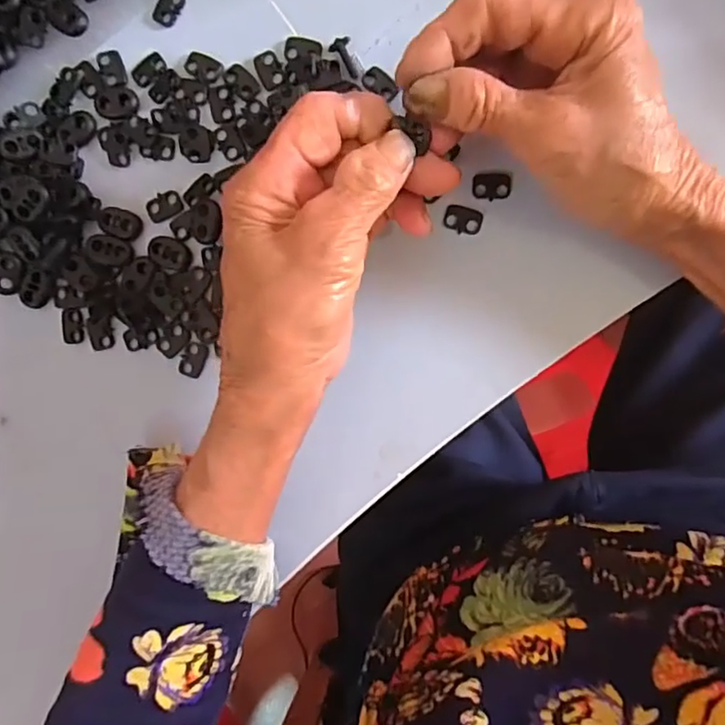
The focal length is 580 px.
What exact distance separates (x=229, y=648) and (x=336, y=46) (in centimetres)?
28.6

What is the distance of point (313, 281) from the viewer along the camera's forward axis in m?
0.207

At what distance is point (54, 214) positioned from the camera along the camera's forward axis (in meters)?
0.309

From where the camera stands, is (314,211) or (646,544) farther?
(646,544)

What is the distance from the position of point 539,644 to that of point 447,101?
260mm

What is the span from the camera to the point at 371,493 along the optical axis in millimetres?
301

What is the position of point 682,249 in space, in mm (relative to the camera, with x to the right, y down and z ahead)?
(133, -47, 234)

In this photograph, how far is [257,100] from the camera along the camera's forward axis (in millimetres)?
293

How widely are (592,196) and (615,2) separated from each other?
0.066 metres

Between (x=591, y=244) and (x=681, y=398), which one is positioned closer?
(x=591, y=244)

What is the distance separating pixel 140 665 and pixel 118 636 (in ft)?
0.050

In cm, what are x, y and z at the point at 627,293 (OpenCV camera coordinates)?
(12.7, -3.3, 27.0)

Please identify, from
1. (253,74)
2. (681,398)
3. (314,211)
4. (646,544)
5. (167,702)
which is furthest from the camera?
(681,398)

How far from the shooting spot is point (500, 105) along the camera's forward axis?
0.209 m

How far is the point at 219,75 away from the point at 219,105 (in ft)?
0.047

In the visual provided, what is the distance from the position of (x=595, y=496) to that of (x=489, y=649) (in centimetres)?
15.2

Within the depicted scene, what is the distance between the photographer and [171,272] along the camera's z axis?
30.4cm

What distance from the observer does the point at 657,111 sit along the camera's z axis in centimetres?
20.3

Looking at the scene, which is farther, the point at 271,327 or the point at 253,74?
the point at 253,74

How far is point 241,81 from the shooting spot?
0.956ft

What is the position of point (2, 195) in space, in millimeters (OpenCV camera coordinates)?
(-177, -83, 302)

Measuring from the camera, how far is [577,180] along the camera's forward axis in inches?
8.44

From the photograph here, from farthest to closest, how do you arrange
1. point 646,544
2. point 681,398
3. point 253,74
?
point 681,398, point 646,544, point 253,74
